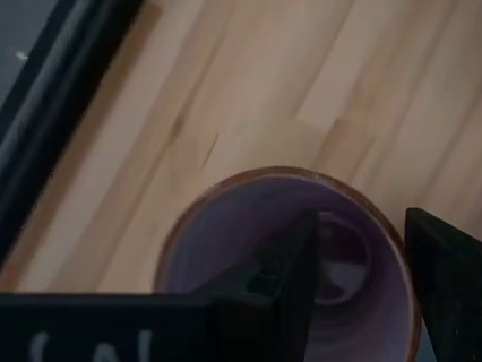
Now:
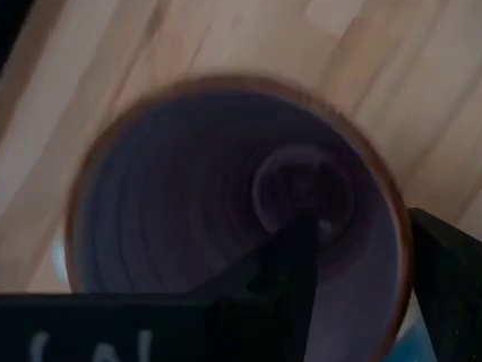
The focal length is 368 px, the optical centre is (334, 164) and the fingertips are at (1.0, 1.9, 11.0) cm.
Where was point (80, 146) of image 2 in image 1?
[110, 238]
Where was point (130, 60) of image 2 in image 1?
[153, 165]
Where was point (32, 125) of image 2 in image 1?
[70, 222]
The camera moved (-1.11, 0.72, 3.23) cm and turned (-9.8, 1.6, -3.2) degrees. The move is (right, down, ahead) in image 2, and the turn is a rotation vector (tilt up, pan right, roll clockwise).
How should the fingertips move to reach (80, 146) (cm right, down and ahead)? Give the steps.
Match in image 1: (110, 238)
Lens distortion: small
Corrected for the turn = (110, 238) rotated by (9.8, -1.6, 3.2) degrees = (98, 162)
Shift in x = 98 - 80 = 18 px
Pixels from centre = 98 - 334 = -236 px
Depth = (focal length * move right - pixels from centre * move ahead) / shift = (368 * (-1.11) - (-236) * 3.23) / 18 = (-408.48 - (-762.28)) / 18 = 353.8 / 18 = 19.7 cm
Right of the camera = (x - centre x) * depth / focal length = (80 - 334) * 19.7 / 368 = -13.6 cm
Down from the camera = (y - centre y) * depth / focal length = (146 - 164) * 19.7 / 368 = -1.0 cm
From the fingertips = (right, down, depth) - fingertips = (-13.6, -1.0, 19.7) - (1.0, 1.9, 11.0) = (-14.6, -2.9, 8.7) cm
Between the fingers? no
